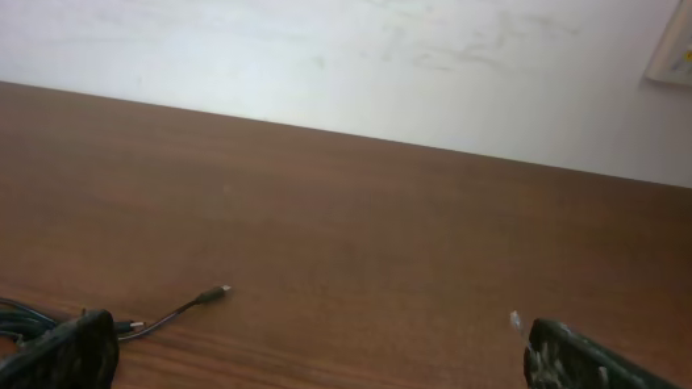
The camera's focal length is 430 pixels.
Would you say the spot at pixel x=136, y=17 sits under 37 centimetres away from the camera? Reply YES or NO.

NO

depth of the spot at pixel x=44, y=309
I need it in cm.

Roughly 29.1 centimetres.

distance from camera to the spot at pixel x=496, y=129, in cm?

About 61.1 centimetres.

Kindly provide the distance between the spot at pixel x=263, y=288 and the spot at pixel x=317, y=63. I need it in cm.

Around 35.4 centimetres.

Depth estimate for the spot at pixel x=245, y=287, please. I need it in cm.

The camera is 33.8 centimetres from the spot at pixel x=245, y=287.

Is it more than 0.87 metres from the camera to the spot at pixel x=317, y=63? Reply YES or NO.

NO

